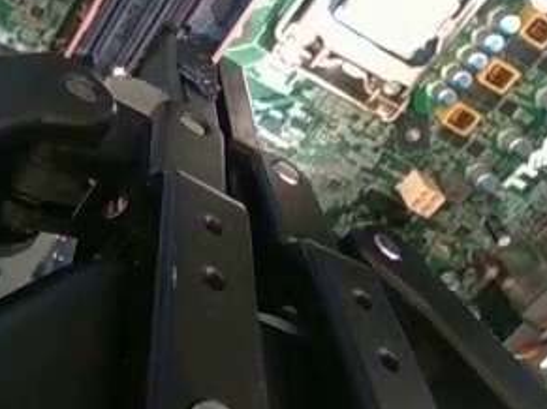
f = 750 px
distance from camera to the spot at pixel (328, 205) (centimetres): 27.8
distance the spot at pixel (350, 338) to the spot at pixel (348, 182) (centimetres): 18.7
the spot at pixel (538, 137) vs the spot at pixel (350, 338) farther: spot at pixel (538, 137)
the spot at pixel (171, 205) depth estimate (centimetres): 9.3
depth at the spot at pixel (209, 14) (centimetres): 22.7
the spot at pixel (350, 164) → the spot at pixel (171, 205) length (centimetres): 18.1
